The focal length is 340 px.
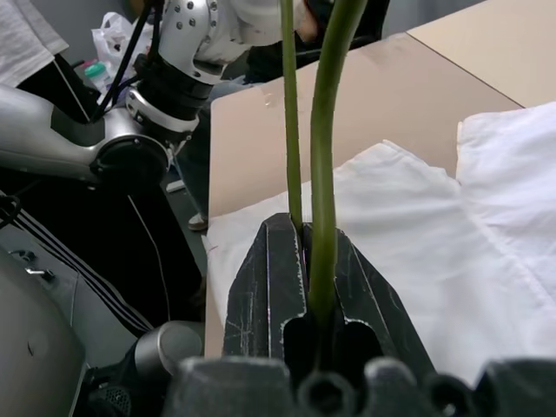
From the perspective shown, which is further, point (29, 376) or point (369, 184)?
point (369, 184)

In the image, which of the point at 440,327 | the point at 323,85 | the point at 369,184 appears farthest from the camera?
the point at 369,184

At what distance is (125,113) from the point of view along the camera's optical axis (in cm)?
31.4

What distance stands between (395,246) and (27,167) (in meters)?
0.33

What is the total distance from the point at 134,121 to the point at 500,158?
13.58 inches

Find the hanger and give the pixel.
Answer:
(323,156)

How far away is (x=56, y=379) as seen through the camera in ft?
0.87

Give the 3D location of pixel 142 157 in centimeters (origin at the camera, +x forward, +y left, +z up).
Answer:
(31.4, 12.2, 4.6)

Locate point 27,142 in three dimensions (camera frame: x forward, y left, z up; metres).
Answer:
(0.284, 0.207, 0.054)

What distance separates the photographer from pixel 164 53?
0.907ft

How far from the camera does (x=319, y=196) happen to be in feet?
0.21

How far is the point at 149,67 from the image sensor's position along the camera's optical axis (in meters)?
0.29

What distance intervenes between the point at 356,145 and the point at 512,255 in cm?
21.3

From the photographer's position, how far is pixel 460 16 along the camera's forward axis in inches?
23.54

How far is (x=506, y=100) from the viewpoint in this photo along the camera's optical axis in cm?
39.6

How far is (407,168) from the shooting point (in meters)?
0.36

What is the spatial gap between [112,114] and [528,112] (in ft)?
1.36
